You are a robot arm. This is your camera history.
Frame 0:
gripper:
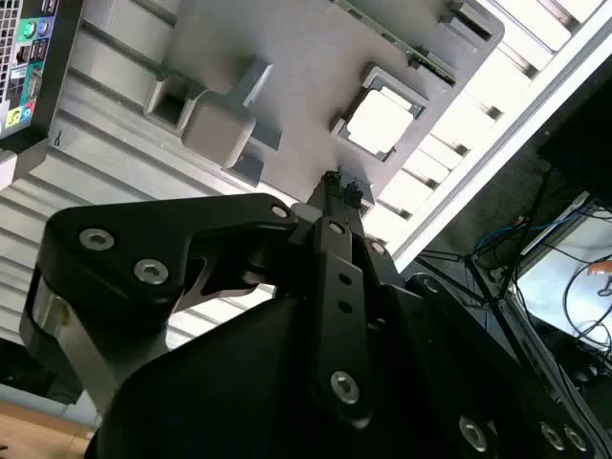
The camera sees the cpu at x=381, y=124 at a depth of 12.1in.
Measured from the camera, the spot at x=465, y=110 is 12.7in away.
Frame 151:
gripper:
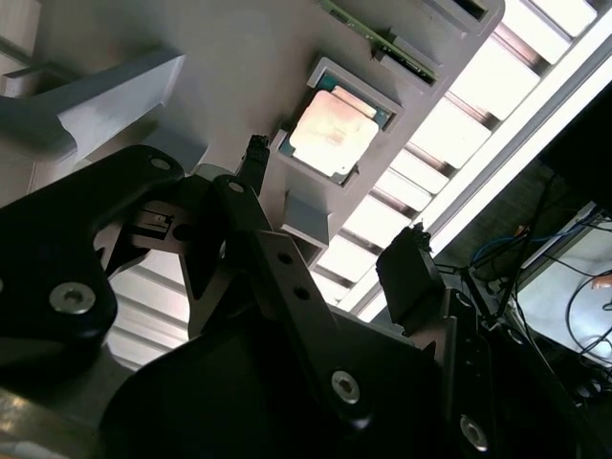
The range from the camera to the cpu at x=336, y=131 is 8.8in.
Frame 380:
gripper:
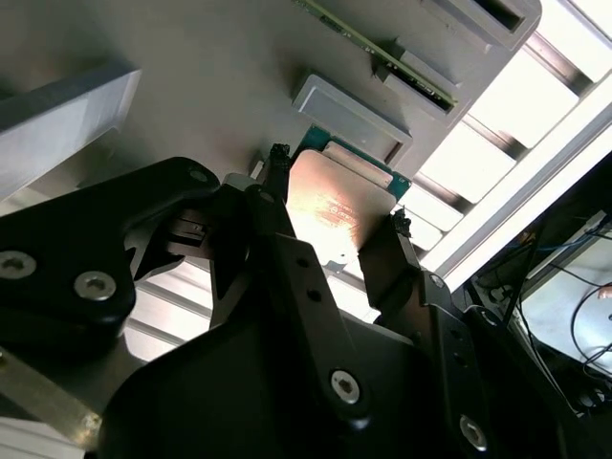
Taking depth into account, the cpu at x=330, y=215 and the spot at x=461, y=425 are 3.6in apart.
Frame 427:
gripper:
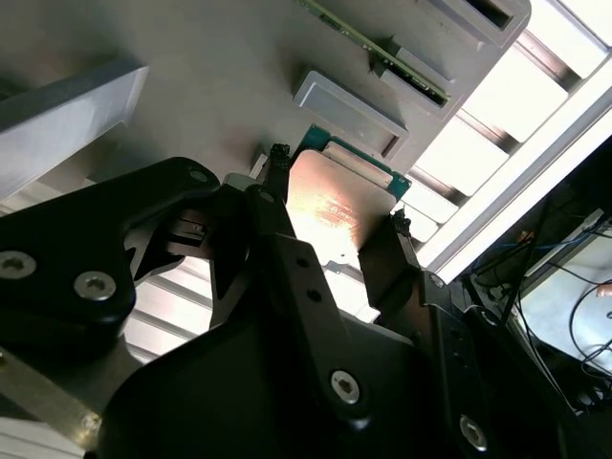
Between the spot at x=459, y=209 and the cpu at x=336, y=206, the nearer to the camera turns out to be the cpu at x=336, y=206.
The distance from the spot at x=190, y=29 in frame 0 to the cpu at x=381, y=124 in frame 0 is 6.5in.
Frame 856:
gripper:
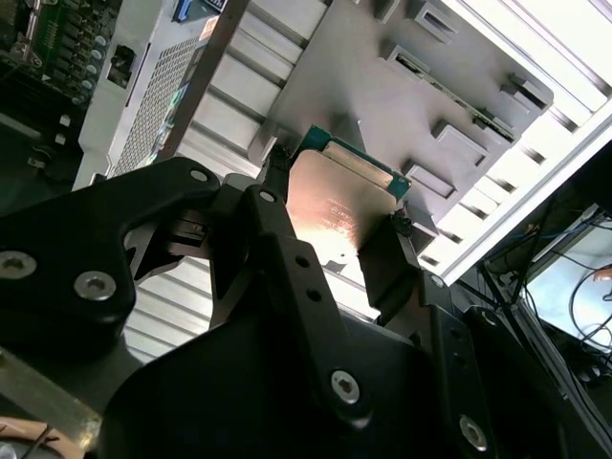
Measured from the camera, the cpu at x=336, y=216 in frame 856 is 6.0in away.
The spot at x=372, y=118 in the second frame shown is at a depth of 8.8in.
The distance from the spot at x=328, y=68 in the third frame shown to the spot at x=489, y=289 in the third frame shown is 52.8in.
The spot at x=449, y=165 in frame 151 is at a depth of 10.3in.
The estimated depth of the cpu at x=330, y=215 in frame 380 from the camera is 5.8in.
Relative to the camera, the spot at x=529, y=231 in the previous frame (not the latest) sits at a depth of 48.5in.
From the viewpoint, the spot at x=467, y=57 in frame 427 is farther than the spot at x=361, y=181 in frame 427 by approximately 1.2in.
